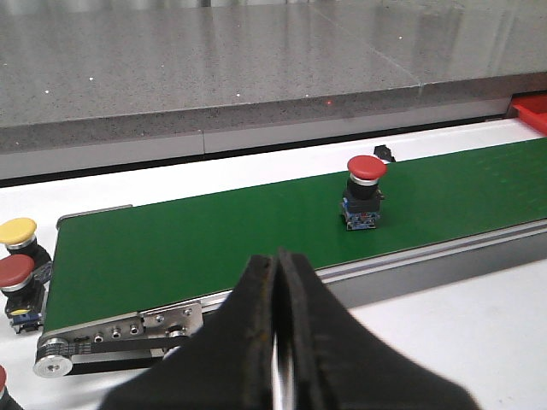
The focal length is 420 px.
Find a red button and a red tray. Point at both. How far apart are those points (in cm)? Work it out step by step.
Red button: pixel (365, 166), depth ≈ 41.5 cm
Red tray: pixel (531, 107), depth ≈ 81.2 cm
Offset across the image ≈ 42.5 cm
Depth offset = 81.2 - 41.5 = 39.7 cm
Straight-line distance = √(offset across the image² + depth offset²) = √(42.5² + 39.7²) = 58.2 cm
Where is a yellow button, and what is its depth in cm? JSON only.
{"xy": [18, 230], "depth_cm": 43.8}
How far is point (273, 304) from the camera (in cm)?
10.3
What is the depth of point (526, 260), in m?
0.506
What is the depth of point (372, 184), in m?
0.416
